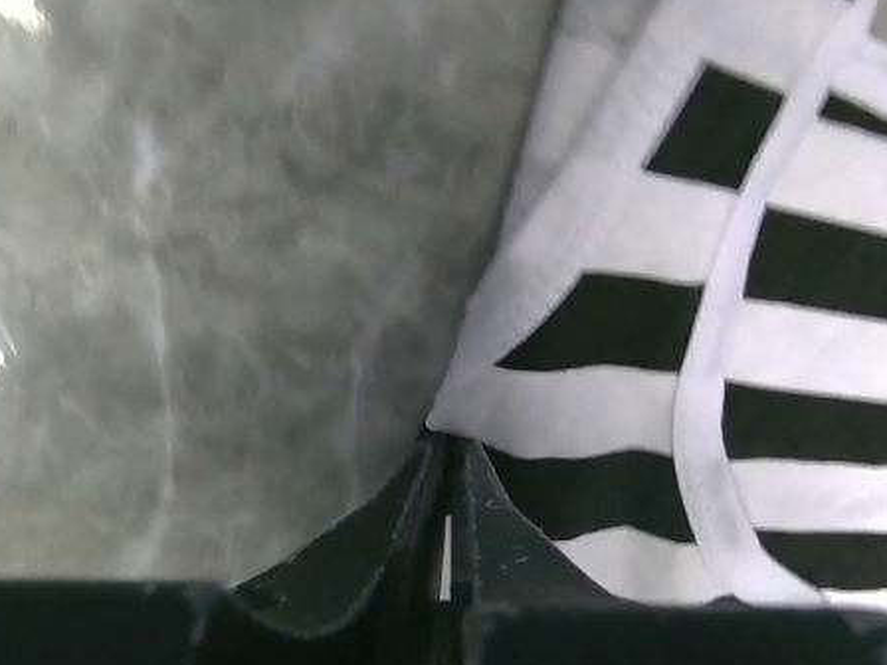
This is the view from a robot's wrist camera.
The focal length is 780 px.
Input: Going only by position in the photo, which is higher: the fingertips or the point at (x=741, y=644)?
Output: the fingertips
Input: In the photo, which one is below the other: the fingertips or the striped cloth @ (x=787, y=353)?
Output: the fingertips
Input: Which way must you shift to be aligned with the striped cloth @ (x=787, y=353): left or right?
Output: right
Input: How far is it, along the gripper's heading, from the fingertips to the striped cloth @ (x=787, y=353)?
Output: 0.032 m
